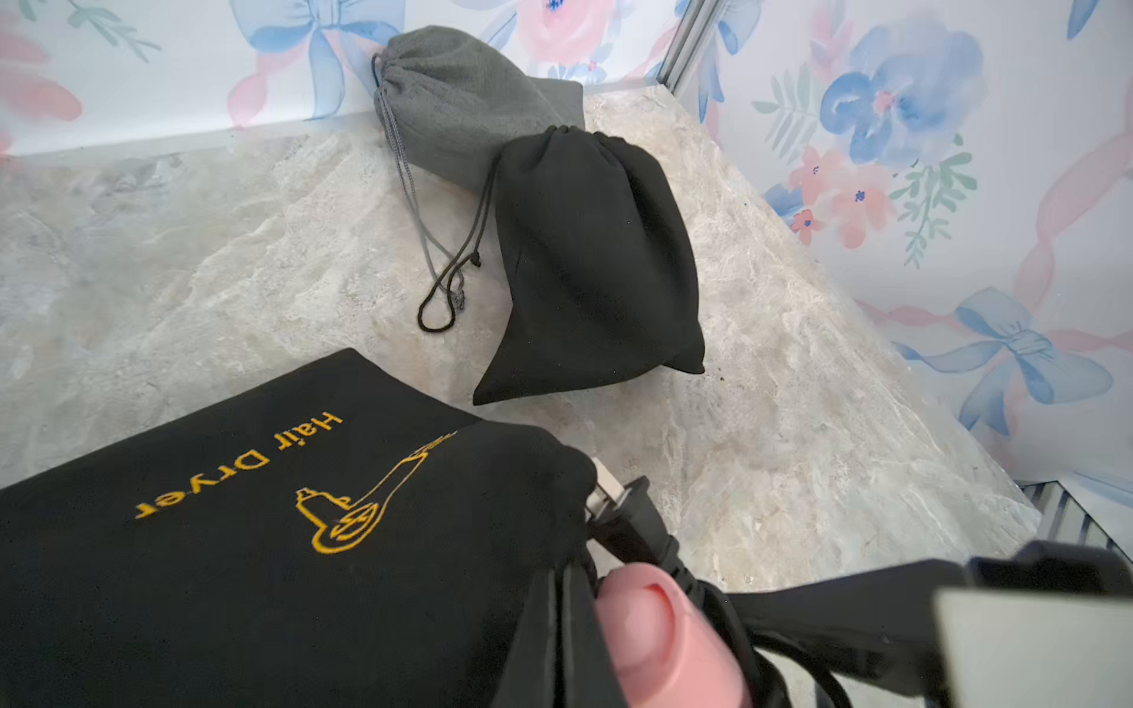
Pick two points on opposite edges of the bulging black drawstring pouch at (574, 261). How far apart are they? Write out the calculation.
Real span ≈ 17.5 cm
Edge pixels: (556, 128), (591, 386)
Span in pixels = √((591 - 556)² + (386 - 128)²) = 260 px
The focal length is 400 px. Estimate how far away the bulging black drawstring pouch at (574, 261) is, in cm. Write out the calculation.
Depth = focal length × real span / span in pixels = 400 × 17.5 / 260 = 26.9 cm
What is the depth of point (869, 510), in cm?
38.0
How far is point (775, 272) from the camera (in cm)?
49.4
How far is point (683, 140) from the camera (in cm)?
56.0
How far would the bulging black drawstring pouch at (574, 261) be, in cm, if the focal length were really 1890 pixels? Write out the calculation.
Depth = focal length × real span / span in pixels = 1890 × 17.5 / 260 = 127.2 cm
